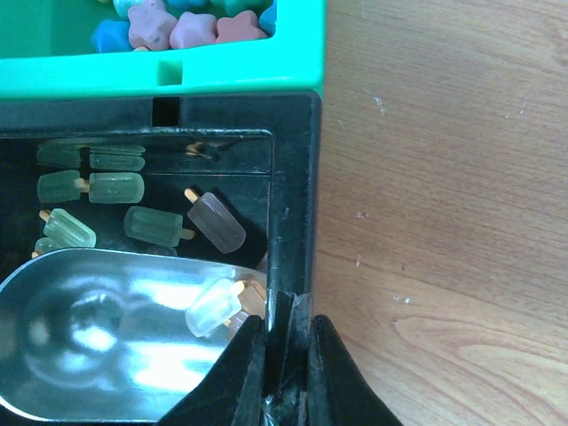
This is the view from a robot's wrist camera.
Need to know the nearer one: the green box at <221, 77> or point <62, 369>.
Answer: the green box at <221, 77>
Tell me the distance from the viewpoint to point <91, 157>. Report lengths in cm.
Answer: ~16.3 centimeters
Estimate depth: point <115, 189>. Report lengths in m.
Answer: ~0.164 meters
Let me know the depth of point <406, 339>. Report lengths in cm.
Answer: ~14.2 centimeters
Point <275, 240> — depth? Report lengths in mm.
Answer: ~77 millimeters
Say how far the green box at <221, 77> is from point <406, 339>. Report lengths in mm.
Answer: ~123 millimeters
